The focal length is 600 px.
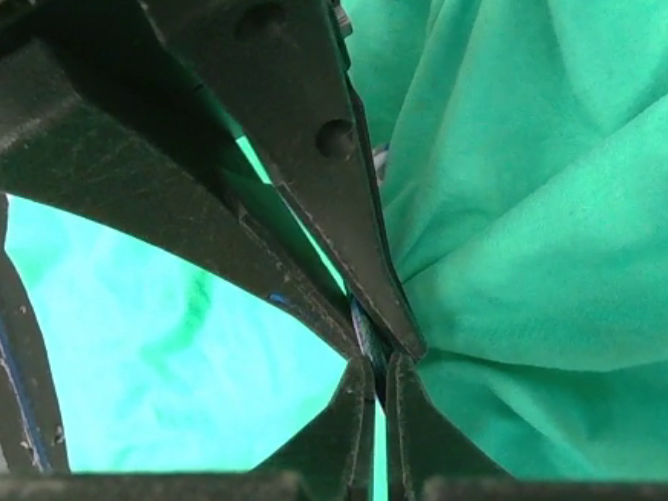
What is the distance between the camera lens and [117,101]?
100 mm

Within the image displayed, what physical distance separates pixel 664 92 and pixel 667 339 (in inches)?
2.59

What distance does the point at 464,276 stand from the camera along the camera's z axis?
0.167 metres

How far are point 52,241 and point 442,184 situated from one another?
268mm

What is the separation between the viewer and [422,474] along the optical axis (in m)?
0.077

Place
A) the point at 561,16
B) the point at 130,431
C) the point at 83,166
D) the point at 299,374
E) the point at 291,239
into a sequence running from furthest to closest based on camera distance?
1. the point at 130,431
2. the point at 299,374
3. the point at 561,16
4. the point at 291,239
5. the point at 83,166

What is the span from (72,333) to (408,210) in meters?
0.258

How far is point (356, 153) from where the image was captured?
120 millimetres

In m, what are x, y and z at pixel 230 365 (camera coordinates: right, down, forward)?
(-0.049, 0.055, 0.290)

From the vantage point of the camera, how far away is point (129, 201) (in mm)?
107

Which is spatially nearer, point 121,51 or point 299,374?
point 121,51

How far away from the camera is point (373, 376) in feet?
0.420

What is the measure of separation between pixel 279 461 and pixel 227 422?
0.220 metres

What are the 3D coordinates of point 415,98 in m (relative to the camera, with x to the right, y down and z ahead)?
(0.027, -0.050, 0.200)

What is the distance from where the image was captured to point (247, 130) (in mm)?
105

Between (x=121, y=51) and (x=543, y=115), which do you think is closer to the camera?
(x=121, y=51)

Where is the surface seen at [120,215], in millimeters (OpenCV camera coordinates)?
(-37, -6, 109)

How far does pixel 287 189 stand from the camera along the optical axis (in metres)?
0.120

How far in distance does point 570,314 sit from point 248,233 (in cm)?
8.7

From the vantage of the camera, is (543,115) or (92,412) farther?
(92,412)

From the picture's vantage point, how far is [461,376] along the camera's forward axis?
176 millimetres

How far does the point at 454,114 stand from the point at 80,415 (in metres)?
0.298

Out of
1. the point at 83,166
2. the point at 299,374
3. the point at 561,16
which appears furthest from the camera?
the point at 299,374
